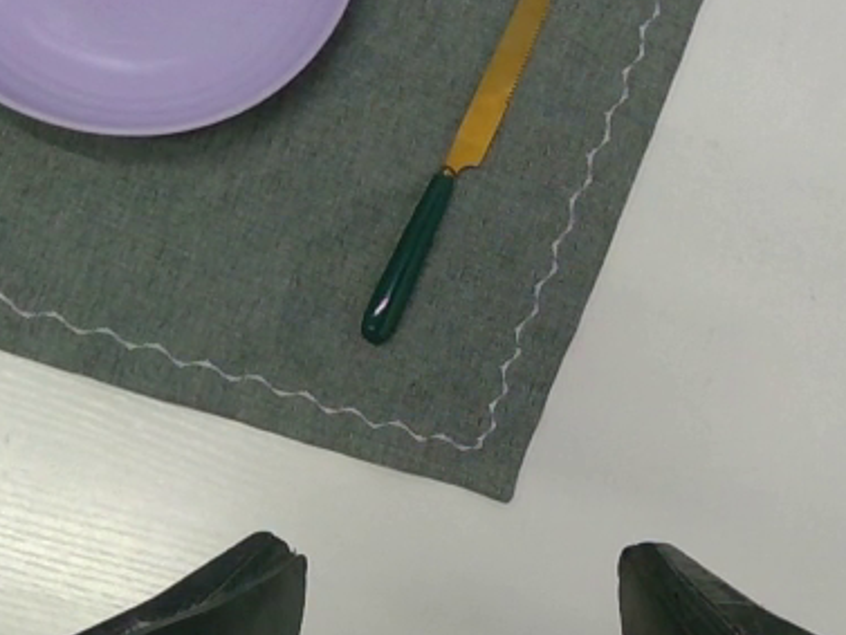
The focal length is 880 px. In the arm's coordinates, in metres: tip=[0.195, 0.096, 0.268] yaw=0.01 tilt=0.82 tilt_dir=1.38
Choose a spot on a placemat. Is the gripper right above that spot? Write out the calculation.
Placemat: pixel (196, 270)
Going straight down, the gripper lands at: (348, 443)
Offset right in the picture ≈ -0.066 m
Offset up in the picture ≈ 0.077 m
Picture right, in the arm's axes = (cos(yaw), sin(yaw)) = (cos(0.01), sin(0.01)) = (1.000, 0.010)
Picture up, in the arm's axes = (-sin(yaw), cos(yaw)) = (-0.010, 1.000)
Move = offset right × picture right + offset up × picture up = -0.066 × (1.000, 0.010) + 0.077 × (-0.010, 1.000) = (-0.067, 0.076) m
Target = tip + move = (0.195, 0.096) + (-0.067, 0.076) = (0.128, 0.172) m
Length of the move = √((-0.067)² + 0.076²) = 0.101 m
Lined up (within 0.02 m)? 0.101 ≥ 0.02, so no
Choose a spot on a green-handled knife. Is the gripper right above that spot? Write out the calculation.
Green-handled knife: pixel (506, 68)
Going straight down, the gripper lands at: (348, 443)
Offset right in the picture ≈ 0.073 m
Offset up in the picture ≈ 0.174 m
Picture right, in the arm's axes = (cos(yaw), sin(yaw)) = (cos(0.01), sin(0.01)) = (1.000, 0.010)
Picture up, in the arm's axes = (-sin(yaw), cos(yaw)) = (-0.010, 1.000)
Move = offset right × picture right + offset up × picture up = 0.073 × (1.000, 0.010) + 0.174 × (-0.010, 1.000) = (0.071, 0.175) m
Target = tip + move = (0.195, 0.096) + (0.071, 0.175) = (0.266, 0.271) m
Length of the move = √(0.071² + 0.175²) = 0.189 m
Lined up (within 0.02 m)? 0.189 ≥ 0.02, so no
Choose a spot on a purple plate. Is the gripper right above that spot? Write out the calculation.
Purple plate: pixel (97, 21)
Going straight down, the gripper lands at: (348, 443)
Offset right in the picture ≈ -0.105 m
Offset up in the picture ≈ 0.179 m
Picture right, in the arm's axes = (cos(yaw), sin(yaw)) = (cos(0.01), sin(0.01)) = (1.000, 0.010)
Picture up, in the arm's axes = (-sin(yaw), cos(yaw)) = (-0.010, 1.000)
Move = offset right × picture right + offset up × picture up = -0.105 × (1.000, 0.010) + 0.179 × (-0.010, 1.000) = (-0.107, 0.178) m
Target = tip + move = (0.195, 0.096) + (-0.107, 0.178) = (0.088, 0.274) m
Length of the move = √((-0.107)² + 0.178²) = 0.208 m
Lined up (within 0.02 m)? 0.208 ≥ 0.02, so no
